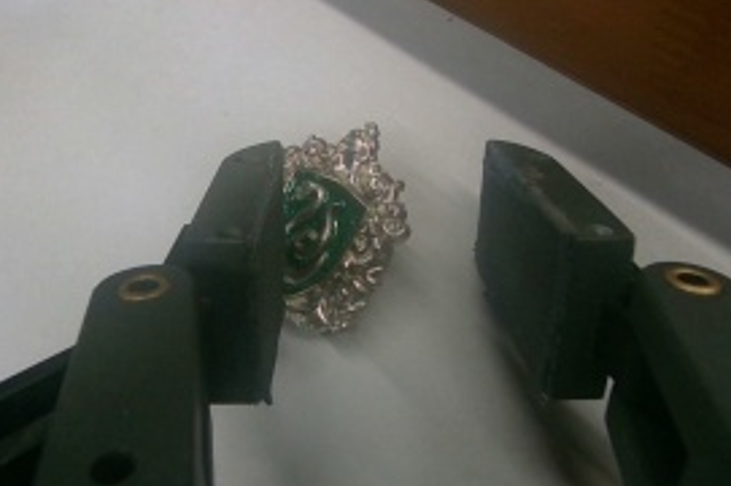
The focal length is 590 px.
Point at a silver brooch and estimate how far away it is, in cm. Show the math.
Location: (346, 225)
Edge pixels: (346, 136), (346, 328)
Size in pixels = 328 - 136 = 192 px
Actual size ~ 3.4 cm
Distance = focal length * actual size / size in pixels = 590 * 3.4 / 192 = 10.4 cm
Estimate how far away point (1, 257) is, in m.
0.13
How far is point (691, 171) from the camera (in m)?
0.11
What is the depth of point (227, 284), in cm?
7.3
